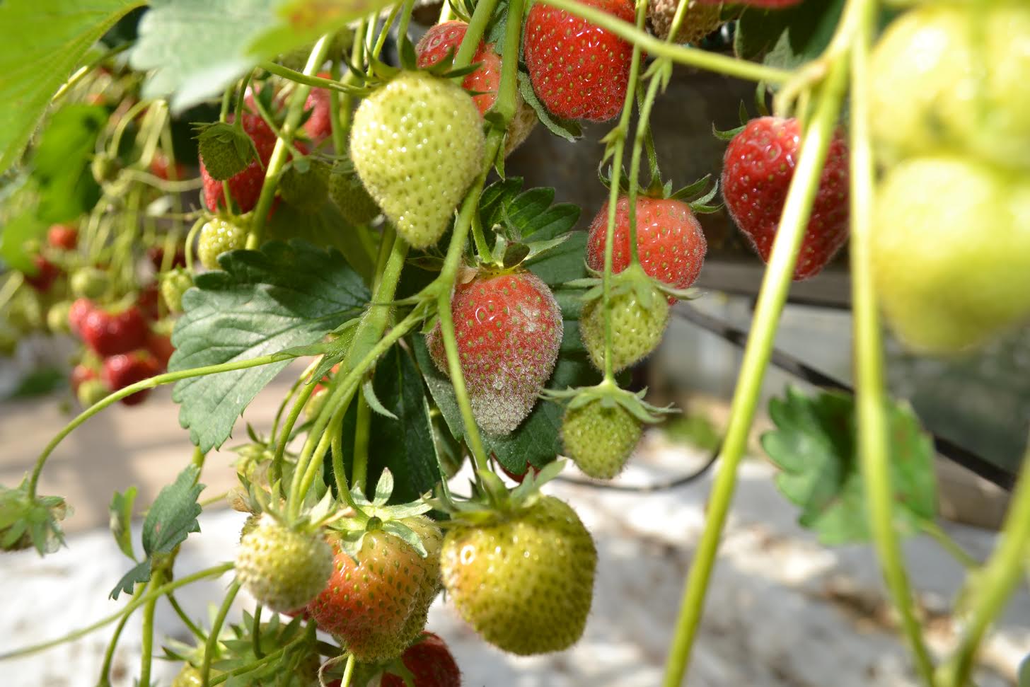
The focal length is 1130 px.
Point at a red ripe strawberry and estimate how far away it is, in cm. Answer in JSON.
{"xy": [501, 344], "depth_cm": 24.3}
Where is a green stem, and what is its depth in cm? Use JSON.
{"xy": [138, 388], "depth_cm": 25.4}
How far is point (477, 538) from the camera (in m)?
0.215
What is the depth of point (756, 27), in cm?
21.5
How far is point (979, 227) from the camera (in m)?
0.143
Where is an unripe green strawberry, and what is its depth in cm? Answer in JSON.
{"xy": [418, 151], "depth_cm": 21.1}
